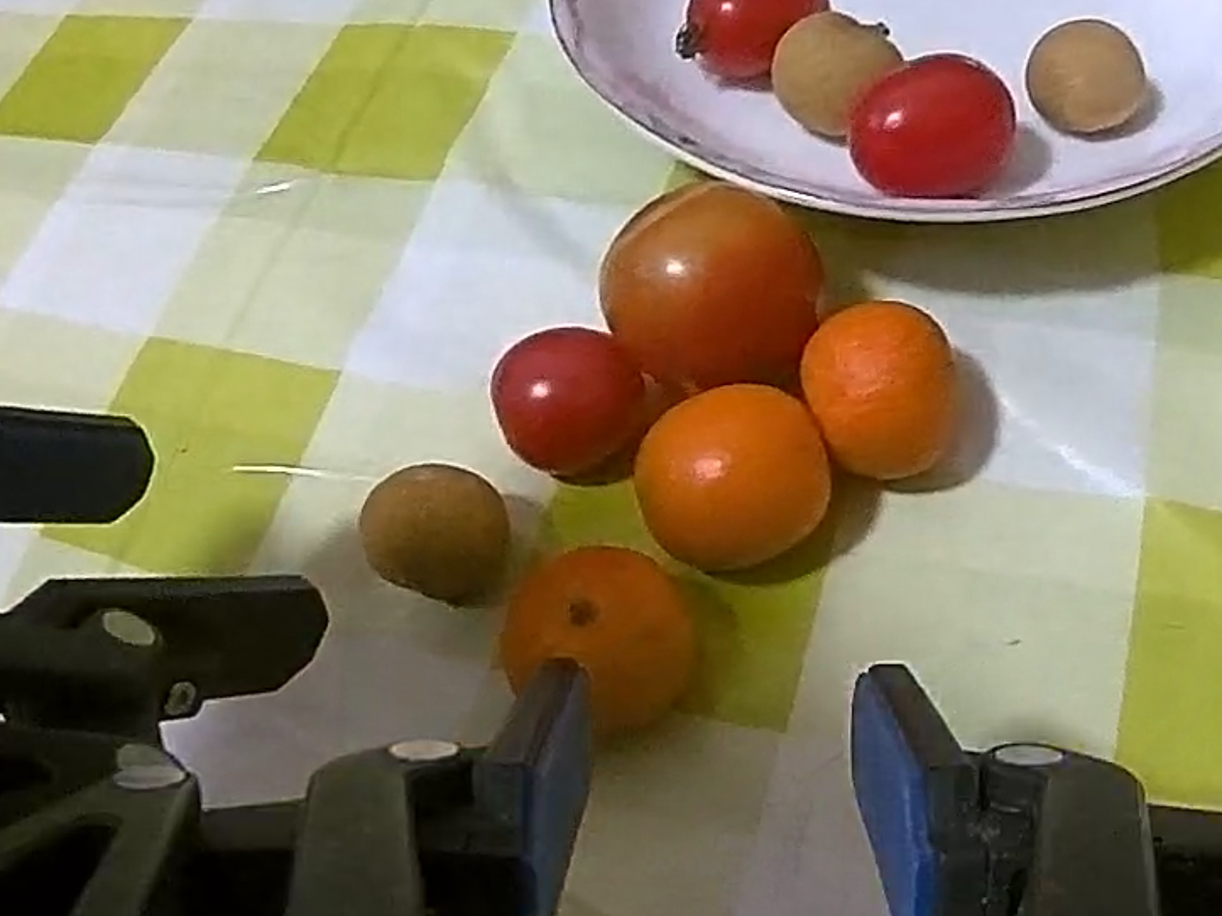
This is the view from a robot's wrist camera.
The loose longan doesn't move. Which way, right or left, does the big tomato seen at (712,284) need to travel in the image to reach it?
left
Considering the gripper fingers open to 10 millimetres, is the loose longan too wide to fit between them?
Yes
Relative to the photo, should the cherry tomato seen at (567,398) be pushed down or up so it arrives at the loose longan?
down
